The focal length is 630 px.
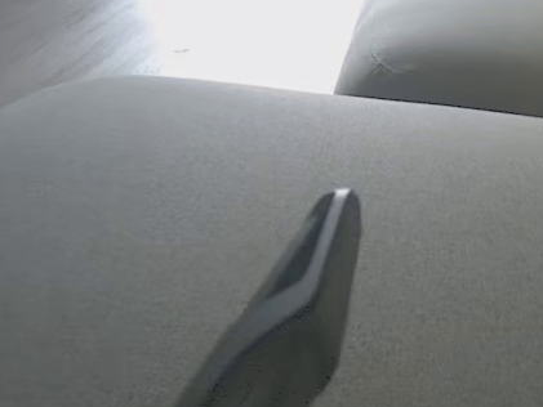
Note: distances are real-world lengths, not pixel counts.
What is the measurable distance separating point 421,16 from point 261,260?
0.51m

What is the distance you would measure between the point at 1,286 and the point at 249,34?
1249 mm

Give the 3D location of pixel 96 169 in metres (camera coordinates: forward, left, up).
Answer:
(0.423, 0.100, 0.023)

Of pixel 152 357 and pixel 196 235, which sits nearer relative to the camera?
pixel 152 357

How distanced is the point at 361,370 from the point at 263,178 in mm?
156

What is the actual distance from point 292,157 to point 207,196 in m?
0.06

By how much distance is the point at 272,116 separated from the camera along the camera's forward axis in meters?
0.48

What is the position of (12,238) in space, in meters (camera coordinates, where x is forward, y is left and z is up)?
(0.370, 0.124, -0.015)

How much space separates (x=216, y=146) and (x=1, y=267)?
0.14 m

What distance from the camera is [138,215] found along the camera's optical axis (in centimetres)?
37.8

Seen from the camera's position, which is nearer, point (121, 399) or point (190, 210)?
point (121, 399)

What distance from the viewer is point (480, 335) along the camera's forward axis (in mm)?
288

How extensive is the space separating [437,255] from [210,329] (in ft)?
0.38

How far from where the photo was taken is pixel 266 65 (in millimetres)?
1378

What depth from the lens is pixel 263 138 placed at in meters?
0.45

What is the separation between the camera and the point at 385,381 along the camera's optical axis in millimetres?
274

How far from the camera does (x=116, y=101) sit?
51.3 cm

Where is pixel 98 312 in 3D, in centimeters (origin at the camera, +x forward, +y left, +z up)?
(32.1, 7.2, -4.6)

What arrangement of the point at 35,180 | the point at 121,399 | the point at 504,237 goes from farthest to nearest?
the point at 35,180 → the point at 504,237 → the point at 121,399

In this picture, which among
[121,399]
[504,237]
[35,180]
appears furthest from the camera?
[35,180]

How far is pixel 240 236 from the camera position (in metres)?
0.36

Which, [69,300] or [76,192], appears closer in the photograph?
[69,300]

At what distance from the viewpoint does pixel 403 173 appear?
15.79 inches
